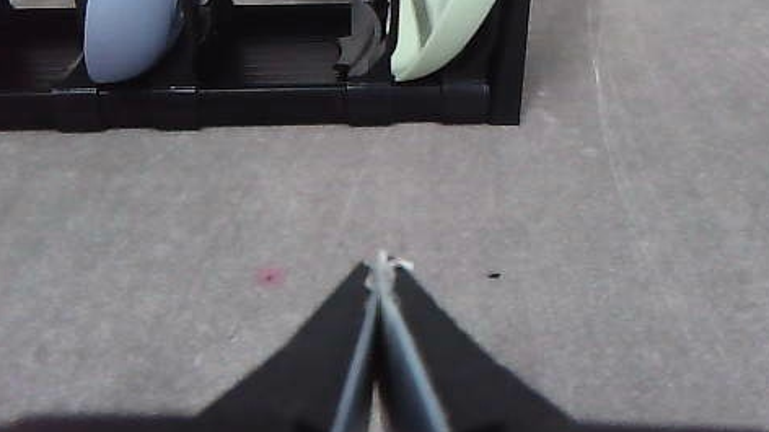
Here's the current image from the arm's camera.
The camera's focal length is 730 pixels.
the rack at (180, 72) lateral side vs the fingertips	Left
the rack at (180, 72) along-axis offset from the fingertips	9.6 inches
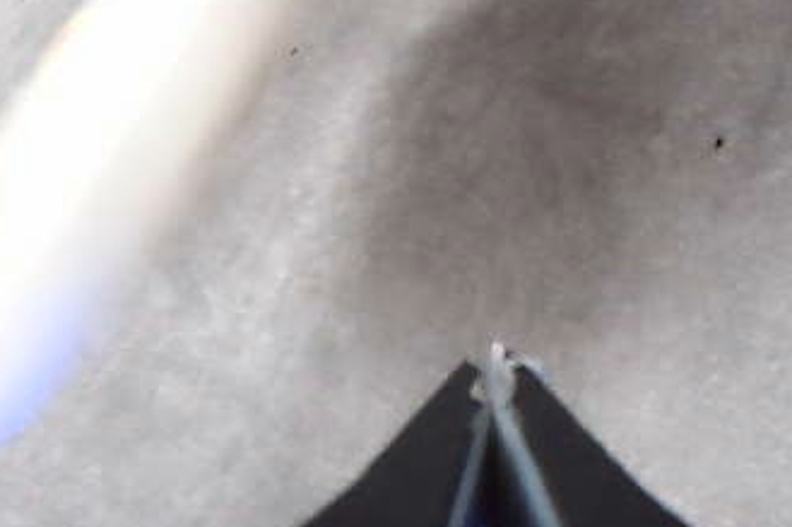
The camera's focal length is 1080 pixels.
the plate at (80, 205) lateral side vs the fingertips	Left
the plate at (80, 205) along-axis offset from the fingertips	6.0 inches
